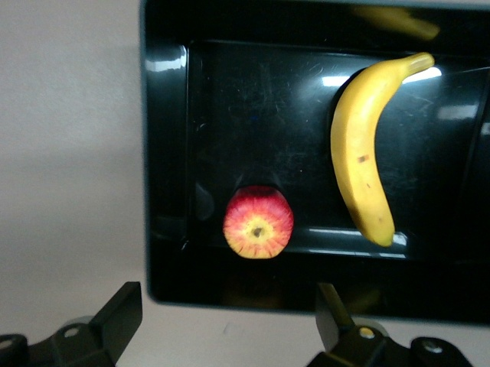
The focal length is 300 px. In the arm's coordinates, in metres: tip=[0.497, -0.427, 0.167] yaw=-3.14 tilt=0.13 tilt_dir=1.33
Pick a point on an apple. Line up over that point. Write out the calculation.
Apple: pixel (259, 222)
Spot straight below the gripper: (239, 230)
Error right in the picture ≈ 0.017 m
Error up in the picture ≈ 0.007 m
Picture right, in the arm's axes = (cos(yaw), sin(yaw)) = (cos(-3.14), sin(-3.14)) = (-1.000, -0.002)
Picture up, in the arm's axes = (-sin(yaw), cos(yaw)) = (0.002, -1.000)
Move = error right · picture right + error up · picture up = 0.017 · (-1.000, -0.002) + 0.007 · (0.002, -1.000) = (-0.017, -0.007) m
Target = tip + move = (0.497, -0.427) + (-0.017, -0.007) = (0.480, -0.434) m
Length of the move = √((-0.017)² + (-0.007)²) = 0.018 m
Already lined up (within 0.02 m)? 0.018 < 0.02, so yes
